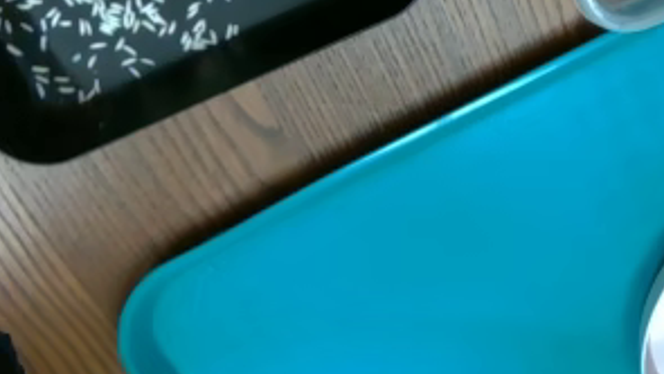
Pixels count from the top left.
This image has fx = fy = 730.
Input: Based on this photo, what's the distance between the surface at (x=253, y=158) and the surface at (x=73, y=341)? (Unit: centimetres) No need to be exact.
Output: 13 cm
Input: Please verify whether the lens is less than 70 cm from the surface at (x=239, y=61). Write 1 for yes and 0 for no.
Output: 1
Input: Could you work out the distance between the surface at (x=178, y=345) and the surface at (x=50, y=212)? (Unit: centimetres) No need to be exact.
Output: 9 cm
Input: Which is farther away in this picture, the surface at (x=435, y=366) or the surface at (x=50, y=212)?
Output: the surface at (x=435, y=366)
